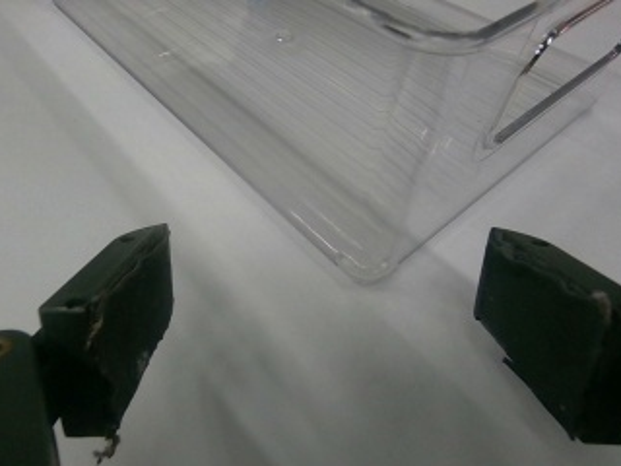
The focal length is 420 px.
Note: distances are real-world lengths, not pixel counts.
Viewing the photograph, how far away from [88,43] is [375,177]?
165mm

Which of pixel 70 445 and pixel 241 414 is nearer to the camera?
pixel 70 445

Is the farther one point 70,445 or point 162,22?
point 162,22

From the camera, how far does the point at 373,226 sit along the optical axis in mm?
151

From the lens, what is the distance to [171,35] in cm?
21.6

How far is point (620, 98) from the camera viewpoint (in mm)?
209

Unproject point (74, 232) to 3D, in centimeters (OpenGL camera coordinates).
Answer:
(-8.0, 0.0, -13.8)

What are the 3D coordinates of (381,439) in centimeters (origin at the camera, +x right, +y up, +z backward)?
(1.8, -5.2, -10.8)

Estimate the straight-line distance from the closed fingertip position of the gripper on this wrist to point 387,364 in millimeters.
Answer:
37

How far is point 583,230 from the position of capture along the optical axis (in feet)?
0.51

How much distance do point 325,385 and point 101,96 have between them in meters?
0.16

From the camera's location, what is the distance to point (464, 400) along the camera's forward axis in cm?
11.6

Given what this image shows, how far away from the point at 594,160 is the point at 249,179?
0.14 meters

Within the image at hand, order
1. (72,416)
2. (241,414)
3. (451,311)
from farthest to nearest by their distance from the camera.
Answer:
(451,311) > (241,414) > (72,416)

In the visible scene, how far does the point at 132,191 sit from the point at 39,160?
0.140 feet

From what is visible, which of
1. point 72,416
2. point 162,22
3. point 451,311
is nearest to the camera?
point 72,416

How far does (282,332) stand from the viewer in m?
0.12

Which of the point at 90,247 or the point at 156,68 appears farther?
the point at 156,68

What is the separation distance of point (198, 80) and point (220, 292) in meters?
0.11

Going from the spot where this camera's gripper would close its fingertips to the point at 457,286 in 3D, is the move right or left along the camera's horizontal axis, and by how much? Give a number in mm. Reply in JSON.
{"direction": "right", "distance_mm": 45}

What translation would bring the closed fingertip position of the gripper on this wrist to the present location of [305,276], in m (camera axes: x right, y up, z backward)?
(-0.003, -0.008, -0.023)

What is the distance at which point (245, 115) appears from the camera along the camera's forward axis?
182 millimetres

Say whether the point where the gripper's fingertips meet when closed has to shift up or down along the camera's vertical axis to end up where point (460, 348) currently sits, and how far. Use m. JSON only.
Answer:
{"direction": "down", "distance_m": 0.027}

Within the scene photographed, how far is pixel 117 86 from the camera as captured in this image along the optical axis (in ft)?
0.62

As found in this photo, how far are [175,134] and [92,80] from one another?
0.06m

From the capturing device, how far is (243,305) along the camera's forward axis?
0.13m

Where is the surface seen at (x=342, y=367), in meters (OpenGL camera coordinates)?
(0.009, -0.038, -0.119)
